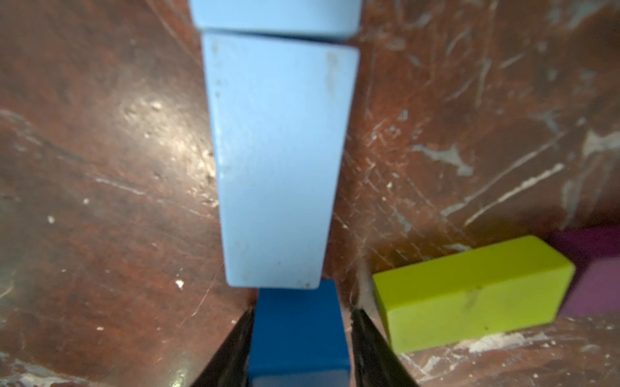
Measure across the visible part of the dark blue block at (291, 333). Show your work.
Physical size ≈ 2.9 cm
Edges: (252, 333), (345, 333)
Apparent size = 345 - 252 = 93 px
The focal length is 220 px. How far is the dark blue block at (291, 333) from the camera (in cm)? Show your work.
Depth = focal length · physical size / apparent size = 220 · 2.9 / 93 = 6.9 cm
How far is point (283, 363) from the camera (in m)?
0.061
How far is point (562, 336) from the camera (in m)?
0.114
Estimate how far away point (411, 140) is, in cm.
6.3
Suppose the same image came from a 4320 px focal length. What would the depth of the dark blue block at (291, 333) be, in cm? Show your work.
Depth = focal length · physical size / apparent size = 4320 · 2.9 / 93 = 134.7 cm
